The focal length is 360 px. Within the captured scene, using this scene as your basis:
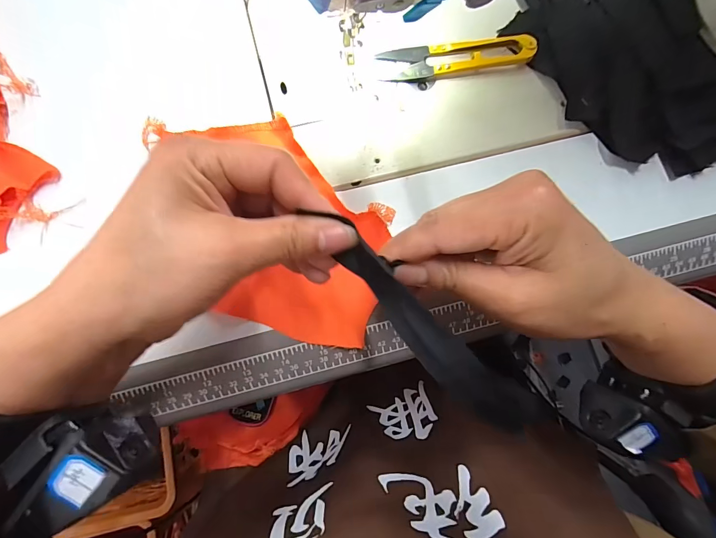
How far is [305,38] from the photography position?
0.913 feet

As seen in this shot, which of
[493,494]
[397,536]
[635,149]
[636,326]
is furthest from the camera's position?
[635,149]

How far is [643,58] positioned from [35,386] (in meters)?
0.396

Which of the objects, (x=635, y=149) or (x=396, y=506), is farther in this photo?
(x=635, y=149)

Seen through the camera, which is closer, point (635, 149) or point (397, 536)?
point (397, 536)

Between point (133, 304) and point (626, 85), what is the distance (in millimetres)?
334

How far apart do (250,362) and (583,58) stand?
320 mm

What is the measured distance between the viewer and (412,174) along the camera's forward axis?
26.2cm

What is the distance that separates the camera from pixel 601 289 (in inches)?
6.19

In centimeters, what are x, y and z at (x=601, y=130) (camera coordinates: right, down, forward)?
(17.5, -9.9, 26.2)

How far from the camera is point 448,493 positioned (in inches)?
9.21

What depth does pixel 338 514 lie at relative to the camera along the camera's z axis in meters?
0.217

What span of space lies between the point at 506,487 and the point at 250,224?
0.223 m

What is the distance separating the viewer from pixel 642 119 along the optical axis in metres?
0.258

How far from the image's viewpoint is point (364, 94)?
27.2cm

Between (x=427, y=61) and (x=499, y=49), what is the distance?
0.193ft

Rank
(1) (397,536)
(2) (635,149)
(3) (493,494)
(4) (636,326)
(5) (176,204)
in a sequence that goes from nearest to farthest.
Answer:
(5) (176,204) → (4) (636,326) → (1) (397,536) → (3) (493,494) → (2) (635,149)

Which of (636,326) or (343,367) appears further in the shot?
(343,367)

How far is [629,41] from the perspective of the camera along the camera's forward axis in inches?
10.25

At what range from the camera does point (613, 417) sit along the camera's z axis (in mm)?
197

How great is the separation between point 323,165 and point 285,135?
1.34 inches

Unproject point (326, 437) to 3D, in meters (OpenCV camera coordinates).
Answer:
(-0.029, 0.157, 0.338)

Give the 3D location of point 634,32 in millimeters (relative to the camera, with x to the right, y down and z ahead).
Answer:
(198, -169, 261)
